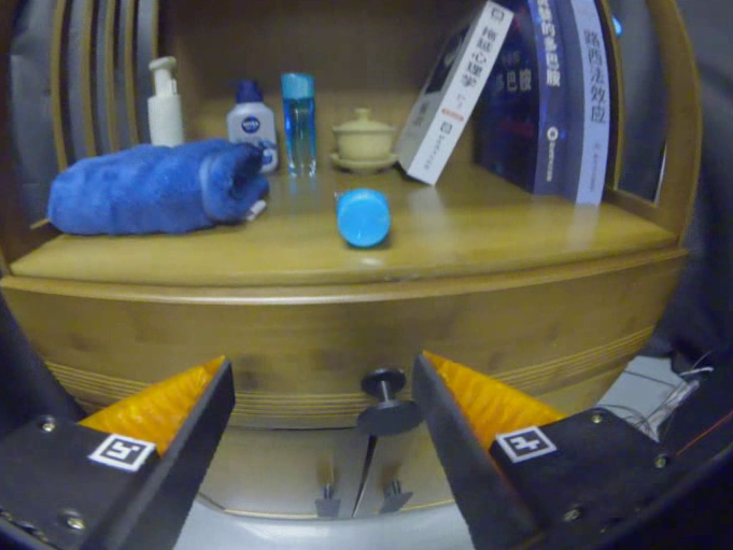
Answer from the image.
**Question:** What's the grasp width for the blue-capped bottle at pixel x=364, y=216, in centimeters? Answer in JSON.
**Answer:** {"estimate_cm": 3.0}

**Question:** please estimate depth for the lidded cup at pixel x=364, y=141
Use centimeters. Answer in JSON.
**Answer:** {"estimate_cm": 39.2}

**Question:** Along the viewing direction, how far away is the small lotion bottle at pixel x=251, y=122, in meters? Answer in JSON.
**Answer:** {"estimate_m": 0.408}

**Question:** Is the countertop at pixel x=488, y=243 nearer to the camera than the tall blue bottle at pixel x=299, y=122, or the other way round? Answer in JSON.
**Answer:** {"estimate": "countertop"}

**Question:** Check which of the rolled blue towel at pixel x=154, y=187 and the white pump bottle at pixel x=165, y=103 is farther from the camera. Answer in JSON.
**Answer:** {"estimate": "white pump bottle"}

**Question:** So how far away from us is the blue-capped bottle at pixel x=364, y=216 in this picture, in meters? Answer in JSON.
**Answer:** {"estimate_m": 0.196}

